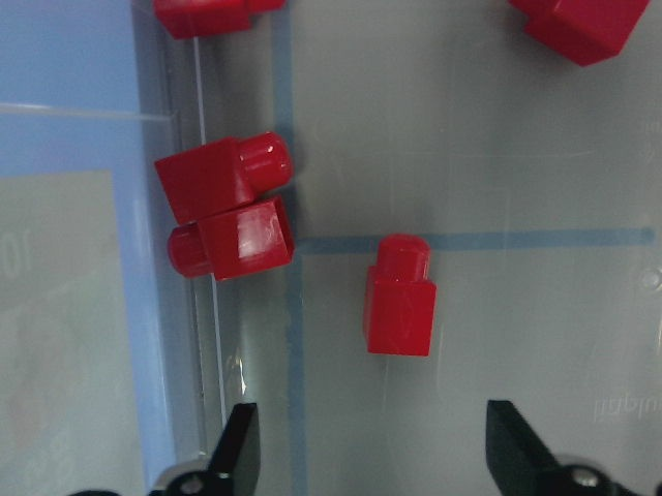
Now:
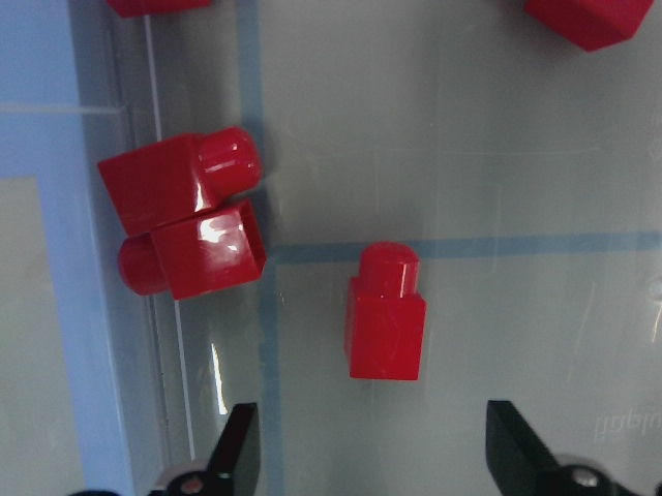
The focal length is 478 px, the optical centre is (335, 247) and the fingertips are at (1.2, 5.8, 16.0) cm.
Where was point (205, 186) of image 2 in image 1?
[244, 182]
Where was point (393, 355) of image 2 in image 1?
[406, 334]
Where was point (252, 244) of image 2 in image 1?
[284, 233]
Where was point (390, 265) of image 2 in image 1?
[404, 252]
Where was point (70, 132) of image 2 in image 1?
[133, 136]
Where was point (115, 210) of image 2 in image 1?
[168, 202]
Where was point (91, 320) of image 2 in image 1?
[146, 298]
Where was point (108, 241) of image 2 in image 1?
[161, 230]
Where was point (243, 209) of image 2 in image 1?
[276, 202]
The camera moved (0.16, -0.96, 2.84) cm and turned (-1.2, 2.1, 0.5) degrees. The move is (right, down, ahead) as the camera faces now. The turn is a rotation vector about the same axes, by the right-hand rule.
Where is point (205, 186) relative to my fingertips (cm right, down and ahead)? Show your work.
In image 1: (244, 182)
Lens distortion: small
Corrected for the turn = (244, 182) rotated by (1.2, -2.1, -0.5) degrees = (225, 172)
Shift in x = 225 - 205 = 20 px
Pixels from centre = 225 - 335 = -110 px
Depth = (focal length × move right - pixels from centre × move ahead) / shift = (478 × 0.16 - (-110) × 2.84) / 20 = (76.48 - (-312.4)) / 20 = 388.88 / 20 = 19.4 cm
Right of the camera = (x - centre x) × depth / focal length = (205 - 335) × 19.4 / 478 = -5.3 cm
Down from the camera = (y - centre y) × depth / focal length = (186 - 247) × 19.4 / 478 = -2.5 cm
From the fingertips = (right, down, depth) - fingertips = (-5.3, -2.5, 19.4) - (1.2, 5.8, 16.0) = (-6.5, -8.3, 3.4) cm
Between the fingers? no
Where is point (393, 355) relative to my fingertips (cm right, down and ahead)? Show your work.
In image 1: (406, 334)
Lens distortion: small
Corrected for the turn = (406, 334) rotated by (1.2, -2.1, -0.5) degrees = (389, 323)
Shift in y = 323 - 355 = -32 px
Pixels from centre = 323 - 247 = 76 px
Depth = (focal length × move down - pixels from centre × move ahead) / shift = (478 × (-0.96) - 76 × 2.84) / (-32) = (-458.88 - 215.84) / (-32) = -674.72 / (-32) = 21.1 cm
Right of the camera = (x - centre x) × depth / focal length = (393 - 335) × 21.1 / 478 = 2.6 cm
Down from the camera = (y - centre y) × depth / focal length = (355 - 247) × 21.1 / 478 = 4.8 cm
From the fingertips = (right, down, depth) - fingertips = (2.6, 4.8, 21.1) - (1.2, 5.8, 16.0) = (1.4, -1.0, 5.1) cm
Between the fingers? no
